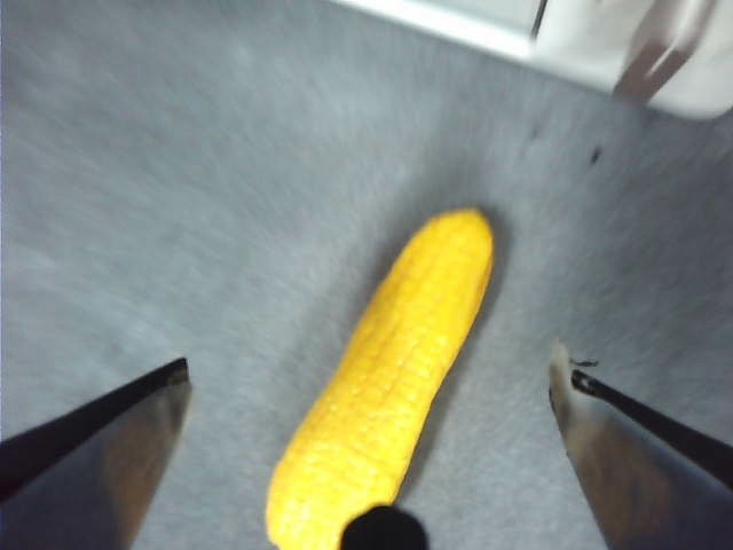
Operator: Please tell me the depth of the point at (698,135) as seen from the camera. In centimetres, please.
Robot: 19.2 centimetres
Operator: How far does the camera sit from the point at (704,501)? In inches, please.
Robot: 3.2 inches
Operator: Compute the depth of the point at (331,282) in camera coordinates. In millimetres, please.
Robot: 204 millimetres
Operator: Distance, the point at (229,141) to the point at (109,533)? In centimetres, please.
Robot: 15.8 centimetres
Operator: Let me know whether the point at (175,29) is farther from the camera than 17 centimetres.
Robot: Yes
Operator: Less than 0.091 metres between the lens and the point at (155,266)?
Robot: No
